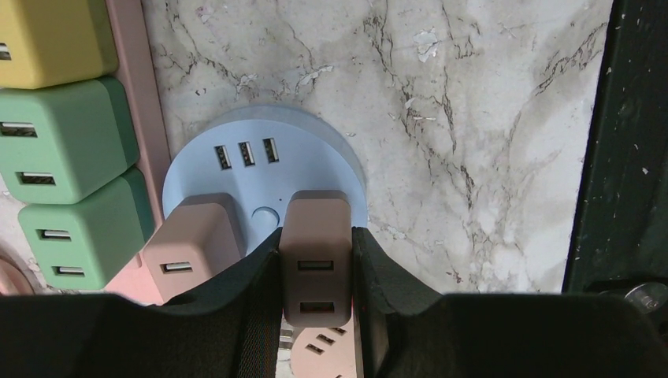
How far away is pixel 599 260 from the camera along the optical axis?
231mm

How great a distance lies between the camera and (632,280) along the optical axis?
238mm

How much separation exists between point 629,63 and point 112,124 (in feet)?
0.816

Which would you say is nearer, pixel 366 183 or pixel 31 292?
pixel 366 183

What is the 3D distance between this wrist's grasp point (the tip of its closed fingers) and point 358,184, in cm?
3.7

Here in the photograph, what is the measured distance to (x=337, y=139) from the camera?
0.179 metres

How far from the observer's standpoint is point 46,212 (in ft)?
0.417

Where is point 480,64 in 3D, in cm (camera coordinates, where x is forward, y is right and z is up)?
(17.3, 7.3, 6.6)

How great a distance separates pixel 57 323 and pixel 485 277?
248mm

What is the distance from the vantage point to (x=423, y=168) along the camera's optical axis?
0.654 feet

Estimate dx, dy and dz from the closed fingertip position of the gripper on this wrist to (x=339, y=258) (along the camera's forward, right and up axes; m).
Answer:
(-0.030, 0.008, -0.004)

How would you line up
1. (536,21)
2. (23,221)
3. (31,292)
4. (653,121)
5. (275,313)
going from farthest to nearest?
(31,292), (653,121), (536,21), (23,221), (275,313)

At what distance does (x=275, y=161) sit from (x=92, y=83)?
0.078 meters

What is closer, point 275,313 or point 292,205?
point 275,313

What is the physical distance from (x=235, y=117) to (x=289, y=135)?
2.7cm

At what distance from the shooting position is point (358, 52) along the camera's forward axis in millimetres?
170

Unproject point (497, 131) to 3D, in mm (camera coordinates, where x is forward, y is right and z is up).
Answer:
(189, 89, 35)

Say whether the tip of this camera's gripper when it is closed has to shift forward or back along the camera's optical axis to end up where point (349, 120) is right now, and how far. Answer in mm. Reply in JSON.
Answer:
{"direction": "forward", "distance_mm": 37}

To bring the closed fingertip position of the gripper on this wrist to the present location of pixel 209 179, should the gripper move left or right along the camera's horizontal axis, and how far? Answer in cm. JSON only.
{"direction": "left", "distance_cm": 5.6}

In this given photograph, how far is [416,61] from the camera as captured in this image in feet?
0.565

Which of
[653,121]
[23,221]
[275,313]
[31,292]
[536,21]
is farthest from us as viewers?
[31,292]

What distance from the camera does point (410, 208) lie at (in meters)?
0.212

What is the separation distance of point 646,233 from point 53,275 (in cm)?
33.0

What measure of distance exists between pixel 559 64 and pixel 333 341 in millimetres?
208

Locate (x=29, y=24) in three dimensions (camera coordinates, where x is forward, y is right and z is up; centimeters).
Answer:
(10.2, -9.3, 5.1)

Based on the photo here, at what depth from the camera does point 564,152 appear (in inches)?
7.69

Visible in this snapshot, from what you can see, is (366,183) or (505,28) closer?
(505,28)
